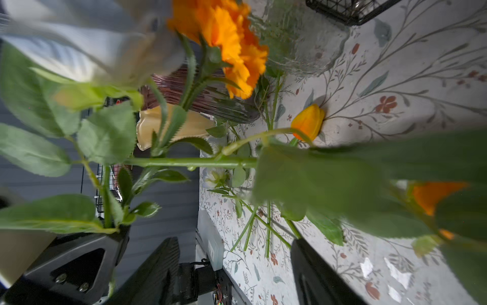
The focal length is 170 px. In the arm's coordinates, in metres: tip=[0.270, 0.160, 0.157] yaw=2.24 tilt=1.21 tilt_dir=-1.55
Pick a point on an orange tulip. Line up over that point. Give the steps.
Orange tulip: at (307, 122)
Where the gripper would land: (383, 218)
Error right in the picture ≈ -0.061 m
Error up in the picture ≈ 0.099 m
Picture right, in the arm's axes = (cos(yaw), sin(yaw)) = (cos(2.24), sin(2.24)) = (-0.620, 0.784)
Picture up, in the arm's axes = (-sin(yaw), cos(yaw)) = (-0.784, -0.620)
Move = error right × picture right + error up × picture up = -0.061 × (-0.620, 0.784) + 0.099 × (-0.784, -0.620) = (-0.040, -0.109) m
Goal = tip + move = (0.270, 0.160) + (-0.040, -0.109) = (0.230, 0.051) m
Distance to move = √((-0.040)² + (-0.109)²) = 0.116 m
Lined up to begin with (within 0.02 m)? 0.116 ≥ 0.02, so no
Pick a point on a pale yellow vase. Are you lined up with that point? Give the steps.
Pale yellow vase: at (196, 124)
Where the gripper would land: (383, 218)
Error right in the picture ≈ -0.366 m
Error up in the picture ≈ 0.163 m
Picture right, in the arm's axes = (cos(yaw), sin(yaw)) = (cos(2.24), sin(2.24)) = (-0.620, 0.784)
Picture up, in the arm's axes = (-sin(yaw), cos(yaw)) = (-0.784, -0.620)
Move = error right × picture right + error up × picture up = -0.366 × (-0.620, 0.784) + 0.163 × (-0.784, -0.620) = (0.099, -0.388) m
Goal = tip + move = (0.270, 0.160) + (0.099, -0.388) = (0.369, -0.228) m
Distance to move = √(0.099² + (-0.388)²) = 0.400 m
Lined up (within 0.02 m)? 0.400 ≥ 0.02, so no
